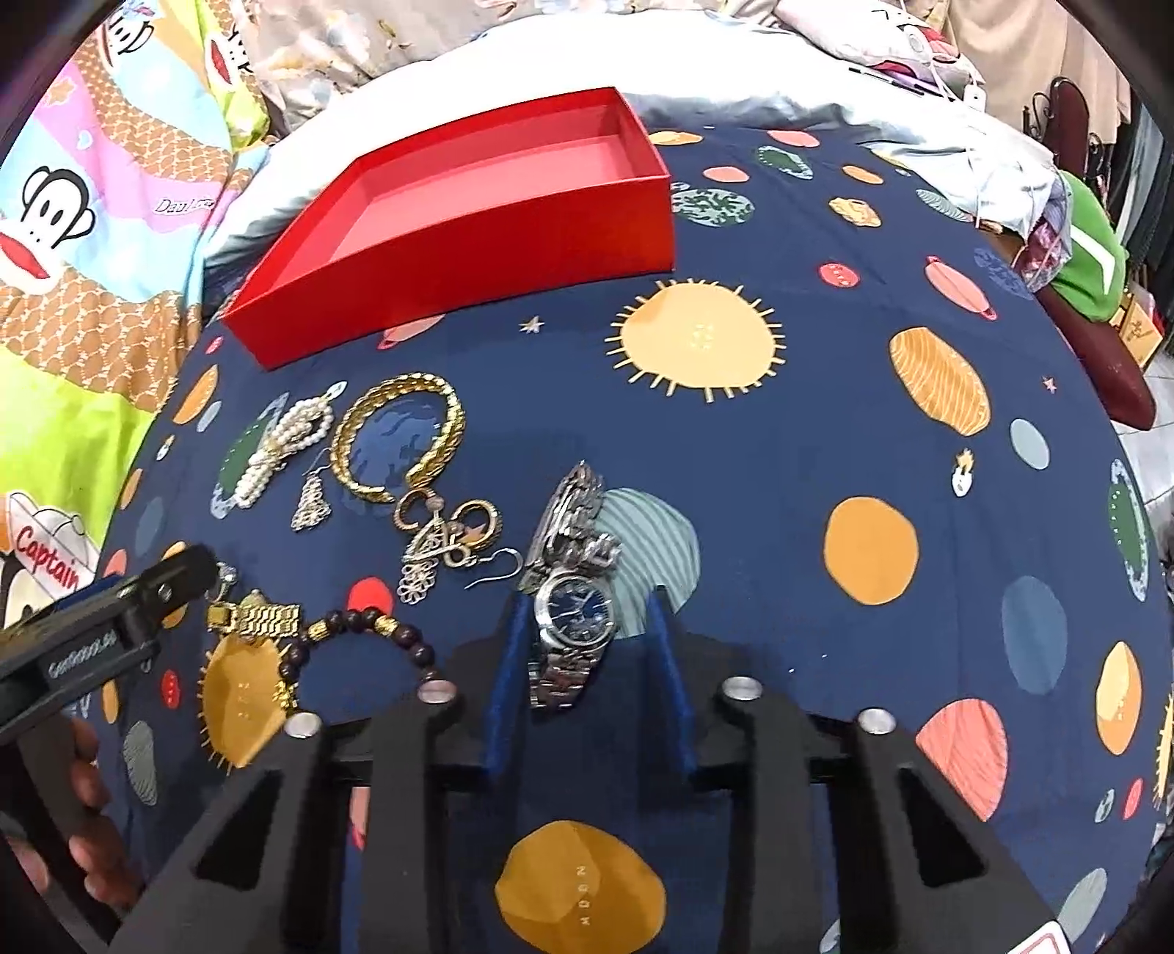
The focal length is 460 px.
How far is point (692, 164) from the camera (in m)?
0.25
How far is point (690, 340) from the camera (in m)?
0.17
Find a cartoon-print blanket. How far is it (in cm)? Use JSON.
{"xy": [866, 472], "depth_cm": 13.2}
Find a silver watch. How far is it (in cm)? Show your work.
Position in the image: (572, 558)
Endpoints: (520, 583), (609, 587)
Span in the image = √((609 − 520)² + (587 − 583)²) = 89 px
Actual span ≈ 2.5 cm
Depth = focal length × actual span ÷ span in the image = 460 × 2.5 ÷ 89 = 12.9 cm
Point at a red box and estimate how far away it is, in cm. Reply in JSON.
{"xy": [495, 227], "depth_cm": 16.1}
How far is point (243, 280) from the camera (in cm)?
33.3
